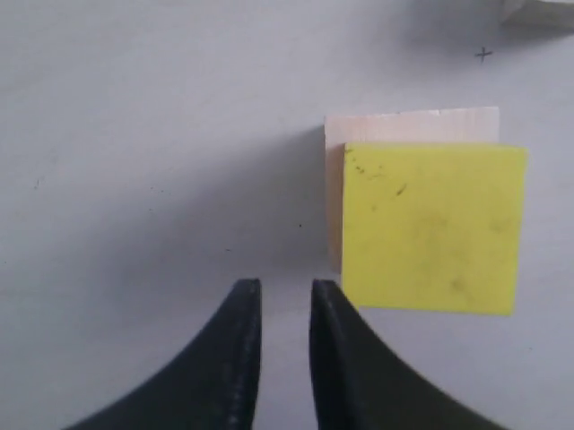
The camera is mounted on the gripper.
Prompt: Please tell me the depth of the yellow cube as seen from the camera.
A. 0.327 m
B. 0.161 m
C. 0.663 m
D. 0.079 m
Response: B

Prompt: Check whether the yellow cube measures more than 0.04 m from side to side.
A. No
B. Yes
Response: B

